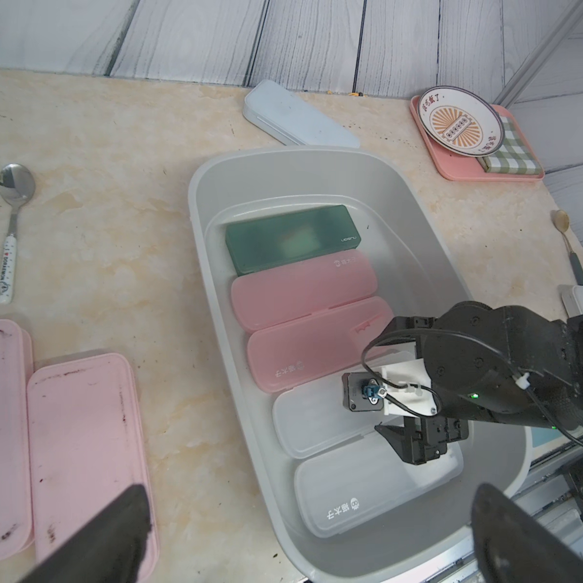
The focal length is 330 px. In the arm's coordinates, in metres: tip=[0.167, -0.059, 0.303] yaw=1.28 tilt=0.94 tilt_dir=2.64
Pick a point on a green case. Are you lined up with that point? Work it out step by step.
Green case: pixel (292, 242)
Where the gripper would land if lowered vertically: (226, 478)
Gap right in the image ≈ 0.063 m
Gap up in the image ≈ 0.274 m
Image right, in the arm's axes = (cos(yaw), sin(yaw)) = (cos(1.28), sin(1.28)) = (0.287, 0.958)
Image up, in the arm's axes = (-sin(yaw), cos(yaw)) = (-0.958, 0.287)
Move = gap right * image right + gap up * image up = 0.063 * (0.287, 0.958) + 0.274 * (-0.958, 0.287) = (-0.244, 0.139) m
Goal = tip + move = (0.167, -0.059) + (-0.244, 0.139) = (-0.077, 0.080) m
Distance to move = sqrt((-0.244)^2 + 0.139^2) = 0.281 m
Lined up (within 0.02 m)? 0.281 >= 0.02, so no
